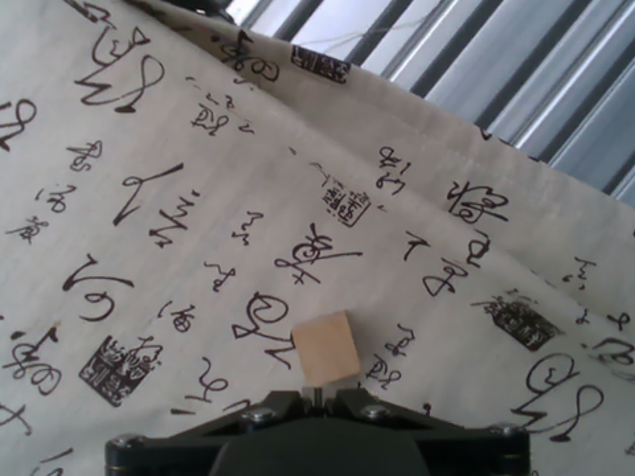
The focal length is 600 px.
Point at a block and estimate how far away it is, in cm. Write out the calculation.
Pixel: (323, 341)
Opposite edges: (316, 317), (336, 379)
Apparent size = √((336 - 316)² + (379 - 317)²) = 65 px
True size ≈ 3.3 cm
Depth = focal length · true size / apparent size = 600 · 3.3 / 65 = 30.5 cm
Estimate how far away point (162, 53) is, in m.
0.310
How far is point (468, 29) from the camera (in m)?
0.341
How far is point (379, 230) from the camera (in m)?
0.338
